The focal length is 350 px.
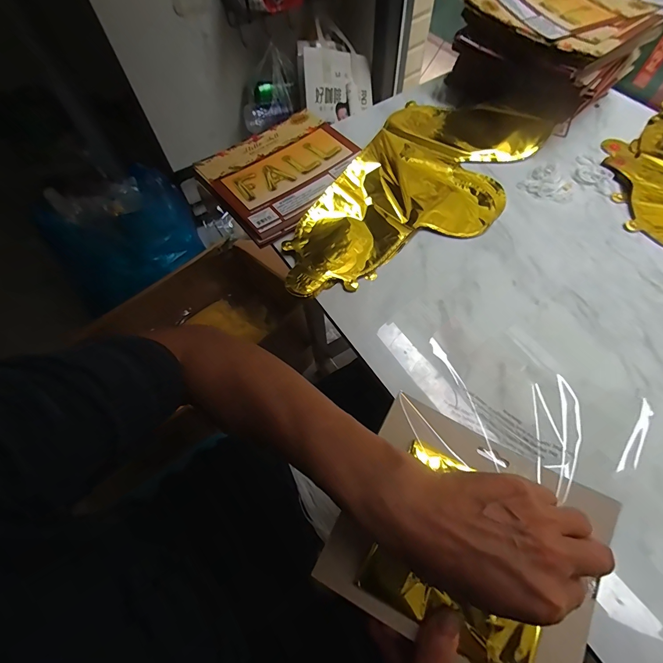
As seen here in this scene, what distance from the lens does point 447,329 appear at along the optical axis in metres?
0.36

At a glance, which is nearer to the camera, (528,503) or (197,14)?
(528,503)

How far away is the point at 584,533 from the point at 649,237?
0.37m

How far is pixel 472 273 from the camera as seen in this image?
0.40 m

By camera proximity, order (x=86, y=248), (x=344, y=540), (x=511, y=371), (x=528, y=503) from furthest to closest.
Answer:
(x=86, y=248) > (x=511, y=371) > (x=344, y=540) > (x=528, y=503)

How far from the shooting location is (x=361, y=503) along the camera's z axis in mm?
231

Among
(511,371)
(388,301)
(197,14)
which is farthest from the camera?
(197,14)

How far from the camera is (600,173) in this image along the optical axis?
46.0 centimetres

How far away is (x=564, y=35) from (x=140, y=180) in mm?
907

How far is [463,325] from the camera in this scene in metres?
0.37

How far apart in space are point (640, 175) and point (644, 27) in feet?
0.56

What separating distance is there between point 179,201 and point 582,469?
1038mm

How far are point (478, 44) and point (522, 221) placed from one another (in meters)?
0.27

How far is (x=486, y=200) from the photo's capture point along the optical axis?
1.457 feet

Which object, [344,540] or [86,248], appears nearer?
[344,540]

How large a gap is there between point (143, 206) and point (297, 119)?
56.5cm

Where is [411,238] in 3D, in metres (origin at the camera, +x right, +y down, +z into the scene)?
(0.097, -0.113, 0.422)

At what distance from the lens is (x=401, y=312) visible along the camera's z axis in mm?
372

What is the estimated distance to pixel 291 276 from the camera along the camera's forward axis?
38.9cm

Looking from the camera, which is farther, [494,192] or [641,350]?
[494,192]

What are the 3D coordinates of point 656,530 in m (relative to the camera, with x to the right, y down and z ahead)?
(0.258, 0.159, 0.276)

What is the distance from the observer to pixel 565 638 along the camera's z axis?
25.3cm

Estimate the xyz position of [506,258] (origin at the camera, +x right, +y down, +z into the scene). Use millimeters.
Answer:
(206, -87, 409)
